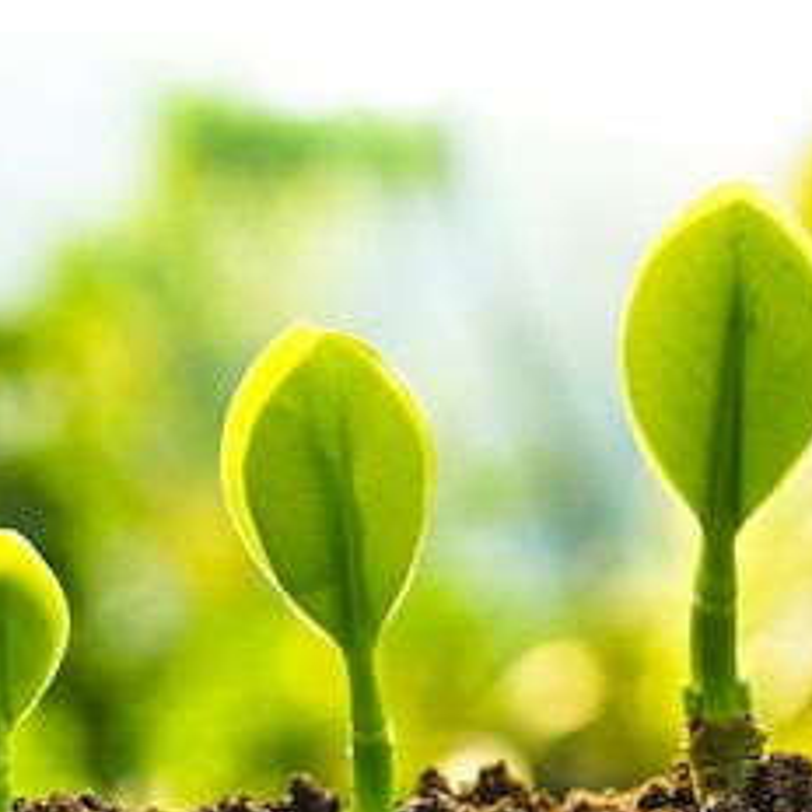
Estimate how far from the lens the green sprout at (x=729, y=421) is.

40 centimetres

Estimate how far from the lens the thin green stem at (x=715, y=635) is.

40 centimetres

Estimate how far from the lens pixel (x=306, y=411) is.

39 centimetres

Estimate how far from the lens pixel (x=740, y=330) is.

39 centimetres

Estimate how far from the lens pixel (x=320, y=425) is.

39 centimetres

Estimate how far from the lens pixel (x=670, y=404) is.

40 centimetres

